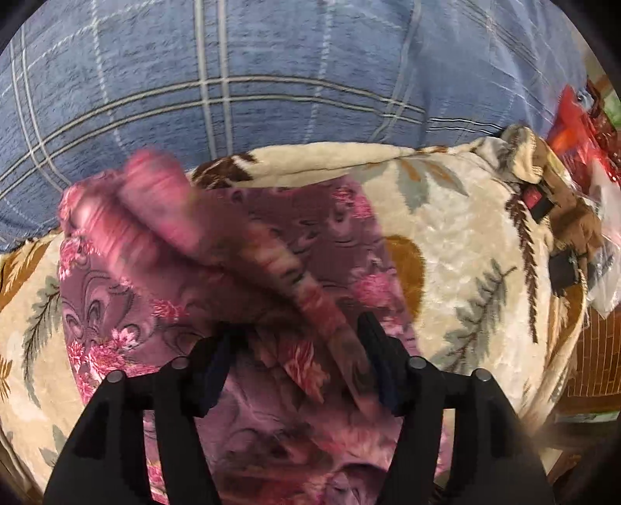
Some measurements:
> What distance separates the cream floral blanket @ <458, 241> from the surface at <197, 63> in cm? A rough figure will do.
It comes to 27cm.
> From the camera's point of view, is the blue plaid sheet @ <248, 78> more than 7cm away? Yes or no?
yes
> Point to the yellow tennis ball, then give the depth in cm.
I can't see the yellow tennis ball here.
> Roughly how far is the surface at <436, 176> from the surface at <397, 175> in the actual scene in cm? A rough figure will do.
6cm or so.
